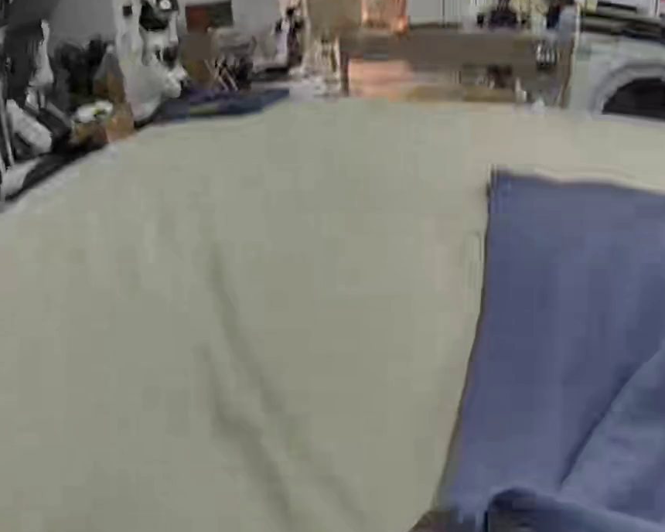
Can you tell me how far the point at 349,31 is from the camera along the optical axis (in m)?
1.473

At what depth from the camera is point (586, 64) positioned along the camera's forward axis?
115.6 centimetres

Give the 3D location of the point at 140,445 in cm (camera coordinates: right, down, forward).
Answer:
(-10.6, 8.8, 21.1)

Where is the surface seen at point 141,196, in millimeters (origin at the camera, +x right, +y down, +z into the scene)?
(-249, -90, 545)

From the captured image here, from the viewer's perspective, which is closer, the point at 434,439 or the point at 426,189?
the point at 434,439

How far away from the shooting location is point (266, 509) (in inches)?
6.70

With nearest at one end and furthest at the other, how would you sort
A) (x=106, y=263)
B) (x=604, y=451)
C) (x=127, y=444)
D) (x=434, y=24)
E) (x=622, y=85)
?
(x=604, y=451) < (x=127, y=444) < (x=106, y=263) < (x=622, y=85) < (x=434, y=24)

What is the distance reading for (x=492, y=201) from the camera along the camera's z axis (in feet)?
1.261

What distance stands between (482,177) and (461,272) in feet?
0.707

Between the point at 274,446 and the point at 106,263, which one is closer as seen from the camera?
the point at 274,446

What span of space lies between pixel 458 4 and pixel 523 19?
3.598 metres

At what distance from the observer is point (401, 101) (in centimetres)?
98.2

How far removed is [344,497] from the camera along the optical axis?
16.9 centimetres

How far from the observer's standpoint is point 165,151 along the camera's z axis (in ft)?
2.408

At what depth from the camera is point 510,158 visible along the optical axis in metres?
0.534

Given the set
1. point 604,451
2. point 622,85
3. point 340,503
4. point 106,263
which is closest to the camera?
point 604,451

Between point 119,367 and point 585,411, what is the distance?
275mm

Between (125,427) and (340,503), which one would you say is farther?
(125,427)

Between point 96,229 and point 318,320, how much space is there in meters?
0.345

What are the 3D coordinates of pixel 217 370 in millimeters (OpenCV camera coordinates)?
(-69, 58, 251)

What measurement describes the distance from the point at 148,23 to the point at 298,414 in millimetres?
3909

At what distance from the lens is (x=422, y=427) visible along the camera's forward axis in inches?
7.67

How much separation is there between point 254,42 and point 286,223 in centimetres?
430.1
